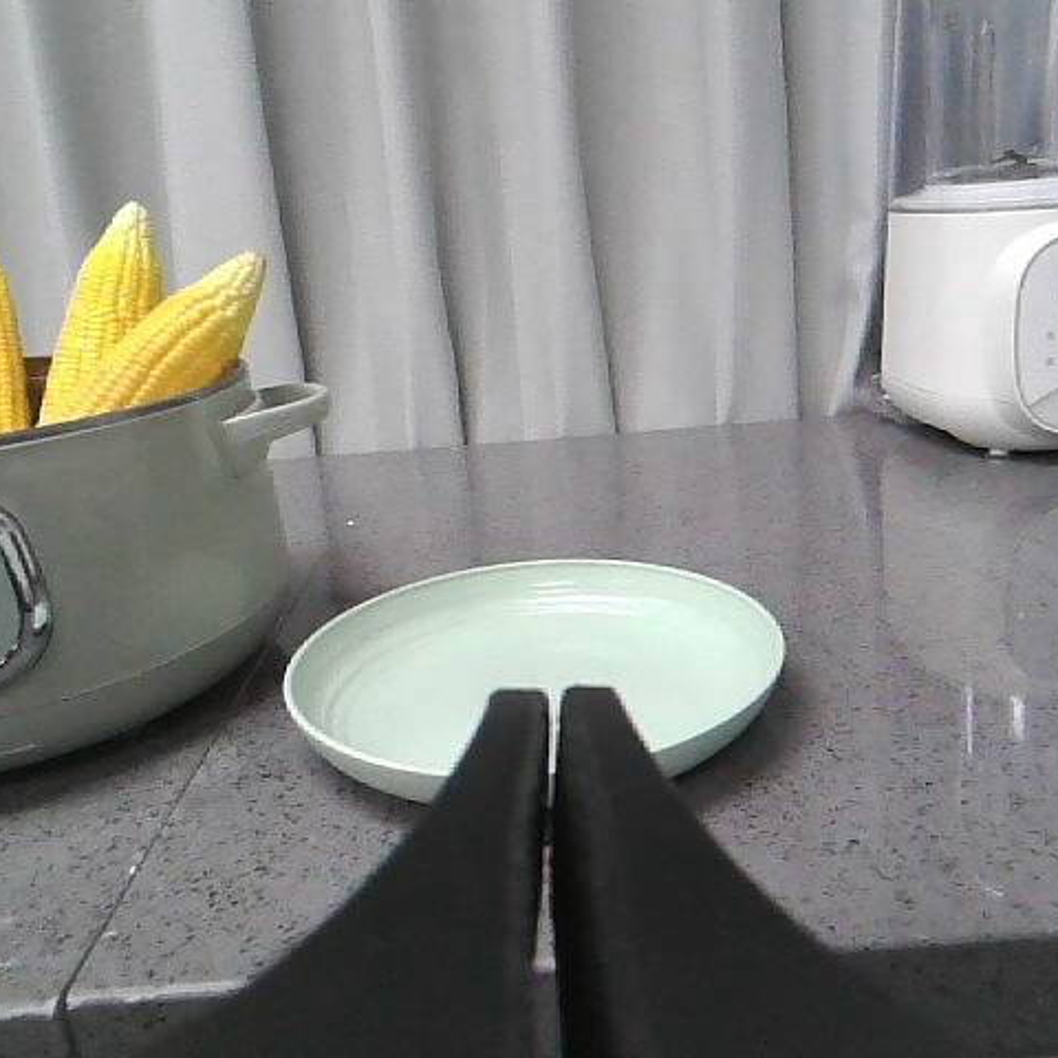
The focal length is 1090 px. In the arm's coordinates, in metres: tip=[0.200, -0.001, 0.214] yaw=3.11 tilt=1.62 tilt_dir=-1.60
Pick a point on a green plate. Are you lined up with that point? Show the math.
Green plate: at (538, 653)
Going straight down, the gripper lands: below the picture
Error right in the picture ≈ -0.009 m
Error up in the picture ≈ 0.329 m
Picture right, in the arm's axes = (cos(yaw), sin(yaw)) = (cos(3.11), sin(3.11)) = (-1.000, 0.032)
Picture up, in the arm's axes = (-sin(yaw), cos(yaw)) = (-0.032, -1.000)
Move = error right × picture right + error up × picture up = -0.009 × (-1.000, 0.032) + 0.329 × (-0.032, -1.000) = (-0.002, -0.329) m
New position = tip + move = (0.200, -0.001) + (-0.002, -0.329) = (0.198, -0.330) m
Distance to move = √((-0.002)² + (-0.329)²) = 0.329 m
Lined up (within 0.02 m)? 0.329 ≥ 0.02, so no
